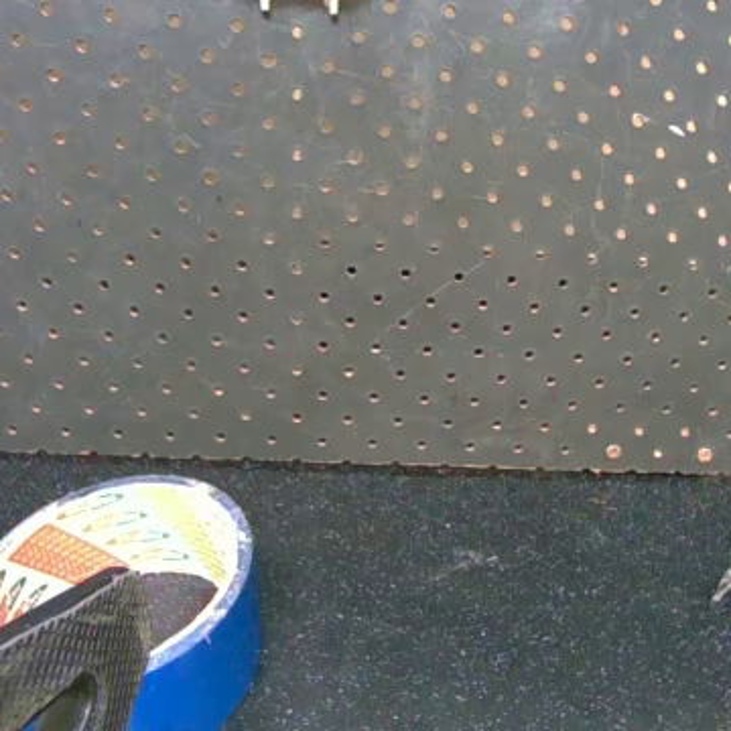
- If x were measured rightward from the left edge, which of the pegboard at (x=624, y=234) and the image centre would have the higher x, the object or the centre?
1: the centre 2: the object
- 2
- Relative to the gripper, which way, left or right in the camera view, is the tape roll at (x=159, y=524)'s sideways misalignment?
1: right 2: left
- 2
